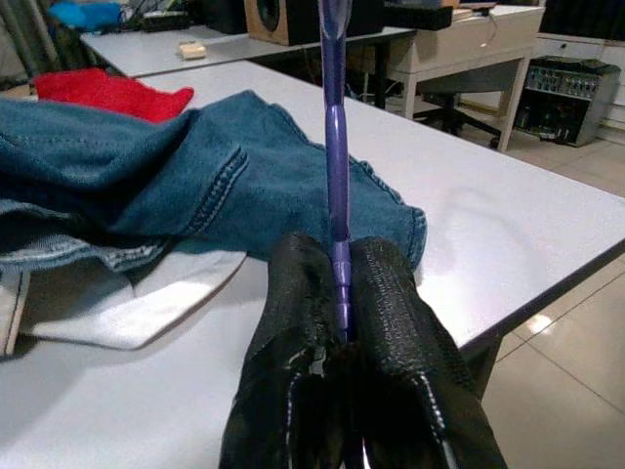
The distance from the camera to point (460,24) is 1.048 metres.
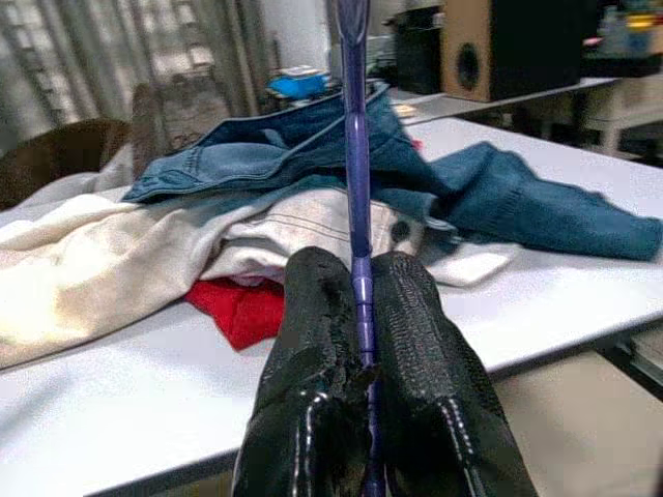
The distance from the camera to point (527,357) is 0.260 metres.
